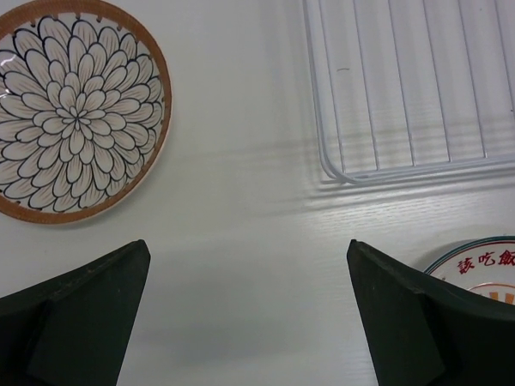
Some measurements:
Which way sideways should the dish rack seen at (423, 81) move so that it sits halfway across the photo horizontally? Answer: left
On screen, must the white plate seen at (492, 268) move down or up to reach the dish rack seen at (423, 81)? Answer: up
For alignment with the gripper, which side of the frame should the white plate seen at (492, 268) be shifted toward? Answer: left
Will the fingertips stop short of the white plate seen at (492, 268) if the gripper is pushed forward 10 centimeters? Answer yes or no. Answer: no
